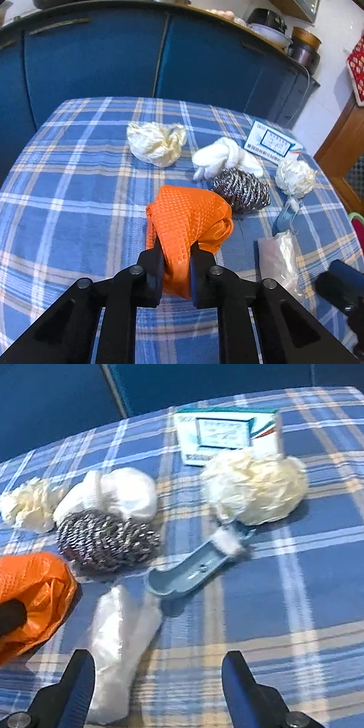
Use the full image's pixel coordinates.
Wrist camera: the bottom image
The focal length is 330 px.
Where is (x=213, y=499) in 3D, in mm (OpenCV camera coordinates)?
(20, -29, 203)

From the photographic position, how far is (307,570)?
18.3 cm

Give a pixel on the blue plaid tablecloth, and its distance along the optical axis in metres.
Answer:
[349,595], 0.163 metres

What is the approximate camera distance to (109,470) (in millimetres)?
322

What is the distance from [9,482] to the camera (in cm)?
38.6

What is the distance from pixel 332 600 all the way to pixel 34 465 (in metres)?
0.390

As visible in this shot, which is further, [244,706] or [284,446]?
[284,446]

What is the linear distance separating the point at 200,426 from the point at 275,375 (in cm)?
52.8

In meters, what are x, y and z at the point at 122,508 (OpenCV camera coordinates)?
(-0.043, -0.028, 0.232)

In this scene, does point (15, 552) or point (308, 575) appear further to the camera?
point (15, 552)

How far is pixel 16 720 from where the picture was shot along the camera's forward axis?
7.0cm

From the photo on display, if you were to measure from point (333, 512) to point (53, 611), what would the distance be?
0.199 metres

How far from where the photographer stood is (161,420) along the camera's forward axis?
1.238 ft

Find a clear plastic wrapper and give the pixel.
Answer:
(121, 648)

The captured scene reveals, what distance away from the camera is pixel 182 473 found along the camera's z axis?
282mm

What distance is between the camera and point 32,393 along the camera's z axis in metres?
0.497

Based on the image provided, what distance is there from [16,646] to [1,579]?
43mm

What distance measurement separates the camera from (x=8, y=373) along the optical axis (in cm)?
45.5

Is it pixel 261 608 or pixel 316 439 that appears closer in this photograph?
pixel 261 608
